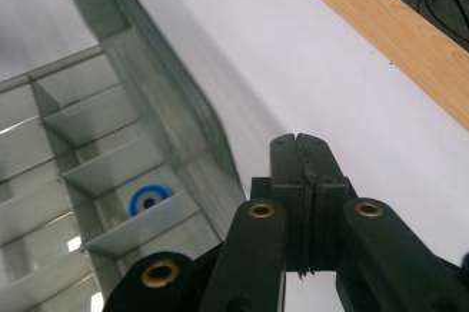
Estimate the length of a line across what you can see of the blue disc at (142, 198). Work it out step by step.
Real size ~ 2.5 cm
Edges: (129, 206), (163, 188)
Size in pixels = sqrt((163 - 129)**2 + (206 - 188)**2) = 38 px
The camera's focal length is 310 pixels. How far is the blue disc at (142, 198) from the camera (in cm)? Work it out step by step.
Distance from the camera = focal length * real size / size in pixels = 310 * 2.5 / 38 = 20.4 cm
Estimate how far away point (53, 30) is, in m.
0.305
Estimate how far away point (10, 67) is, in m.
0.281
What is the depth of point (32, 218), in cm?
19.8
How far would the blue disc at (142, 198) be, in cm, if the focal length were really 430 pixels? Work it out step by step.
Distance from the camera = focal length * real size / size in pixels = 430 * 2.5 / 38 = 28.3 cm
